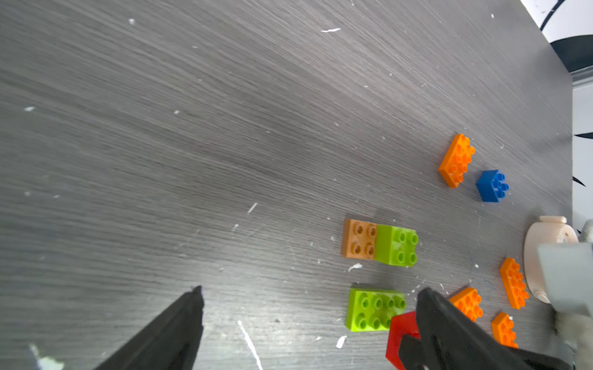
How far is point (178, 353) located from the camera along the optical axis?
0.09 m

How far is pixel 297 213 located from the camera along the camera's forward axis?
0.643 feet

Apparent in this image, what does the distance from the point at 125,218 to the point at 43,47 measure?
0.10 meters

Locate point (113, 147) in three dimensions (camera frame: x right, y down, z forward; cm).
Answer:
(-11.0, -2.1, 14.3)

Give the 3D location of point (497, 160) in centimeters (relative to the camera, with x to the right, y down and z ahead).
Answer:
(32.2, -3.7, 35.7)

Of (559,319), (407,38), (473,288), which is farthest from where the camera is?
(559,319)

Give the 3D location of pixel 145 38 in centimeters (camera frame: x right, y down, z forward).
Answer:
(-9.9, -9.0, 15.2)

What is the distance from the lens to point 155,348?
76mm

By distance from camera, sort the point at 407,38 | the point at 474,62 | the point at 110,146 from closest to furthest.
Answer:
the point at 110,146 < the point at 407,38 < the point at 474,62

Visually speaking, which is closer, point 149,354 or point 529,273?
point 149,354

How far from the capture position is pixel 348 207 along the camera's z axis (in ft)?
0.72

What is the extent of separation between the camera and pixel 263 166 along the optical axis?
0.18 meters

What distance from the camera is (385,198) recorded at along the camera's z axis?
0.24 m

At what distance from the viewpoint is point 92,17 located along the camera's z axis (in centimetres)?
14.1

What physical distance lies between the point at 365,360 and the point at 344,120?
0.21 m

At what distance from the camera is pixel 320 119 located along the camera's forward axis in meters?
0.21

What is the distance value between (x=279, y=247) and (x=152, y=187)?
98mm

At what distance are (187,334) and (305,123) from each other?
0.16 m

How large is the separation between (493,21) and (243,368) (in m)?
0.58

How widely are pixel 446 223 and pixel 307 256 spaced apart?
0.20m

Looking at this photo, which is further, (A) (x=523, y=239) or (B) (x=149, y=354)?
(A) (x=523, y=239)

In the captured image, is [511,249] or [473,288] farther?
[511,249]

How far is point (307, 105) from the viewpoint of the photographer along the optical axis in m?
0.20
